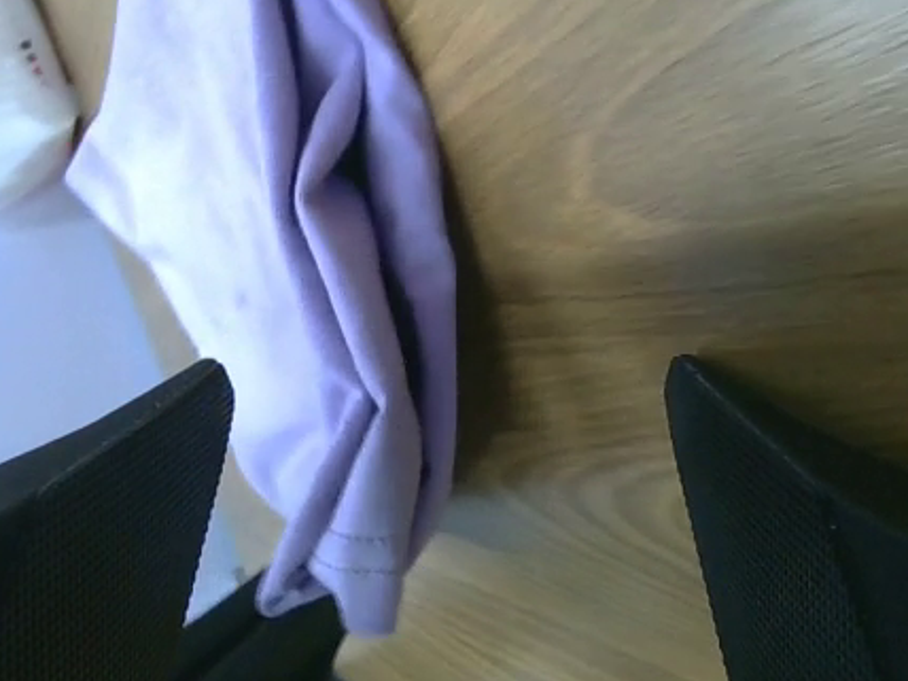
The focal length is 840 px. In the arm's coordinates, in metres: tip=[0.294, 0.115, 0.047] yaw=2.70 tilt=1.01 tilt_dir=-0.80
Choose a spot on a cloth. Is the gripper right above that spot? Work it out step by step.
Cloth: at (325, 270)
Going straight down, the gripper lands at: (595, 309)
Offset right in the image ≈ -0.045 m
Offset up in the image ≈ -0.001 m
Image right, in the arm's axes = (cos(yaw), sin(yaw)) = (cos(2.70), sin(2.70)) = (-0.904, 0.427)
Image up, in the arm's axes = (-sin(yaw), cos(yaw)) = (-0.427, -0.904)
Move = offset right × image right + offset up × image up = -0.045 × (-0.904, 0.427) + (-0.001) × (-0.427, -0.904) = (0.041, -0.018) m
New position = tip + move = (0.294, 0.115) + (0.041, -0.018) = (0.335, 0.097) m
Distance to move = √(0.041² + (-0.018)²) = 0.045 m
Lined up (within 0.02 m)? 0.045 ≥ 0.02, so no
